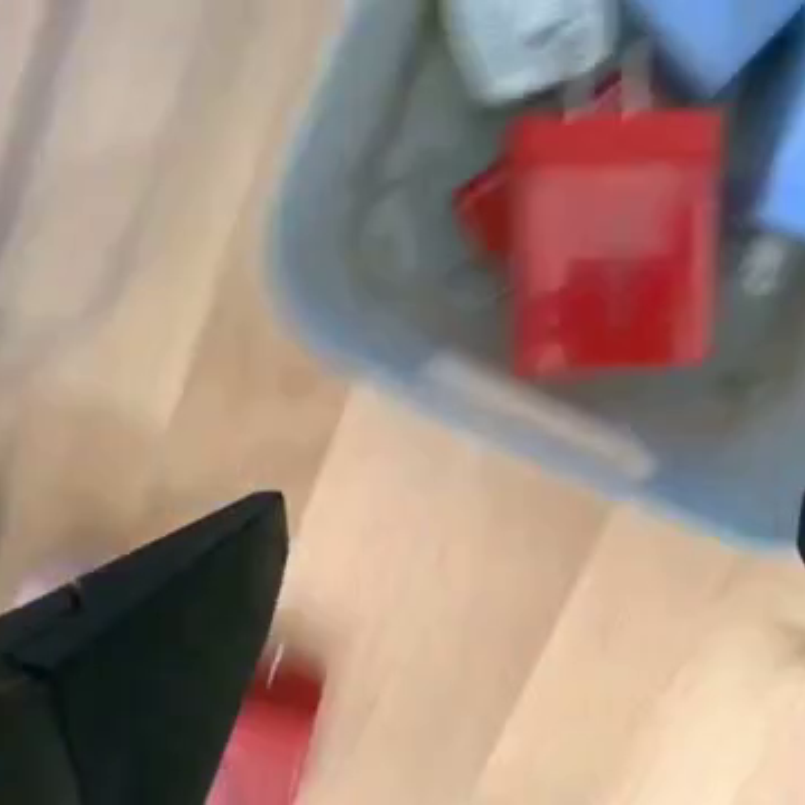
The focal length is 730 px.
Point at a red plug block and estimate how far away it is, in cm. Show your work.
Position in the image: (613, 204)
Edge pixels: (614, 116), (623, 368)
Span in the image = sqrt((623 - 614)^2 + (368 - 116)^2) = 252 px
True span ≈ 5.7 cm
Depth = focal length * true span / span in the image = 730 * 5.7 / 252 = 16.5 cm
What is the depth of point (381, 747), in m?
0.258
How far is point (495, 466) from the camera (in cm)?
23.1
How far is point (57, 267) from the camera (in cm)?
20.9
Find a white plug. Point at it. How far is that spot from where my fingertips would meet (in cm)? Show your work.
Where the fingertips would meet: pixel (555, 525), depth ≈ 10.9 cm
White plug: pixel (528, 43), depth ≈ 15.4 cm
Ahead = object depth - fingertip depth = 15.4 - 10.9 = 4.5 cm
Right of the fingertips ≈ -0.1 cm
Down from the fingertips ≈ -9.5 cm
Total distance = sqrt(ahead^2 + right^2 + down^2) = sqrt(4.5^2 + (-0.1)^2 + (-9.5)^2) = 10.5 cm
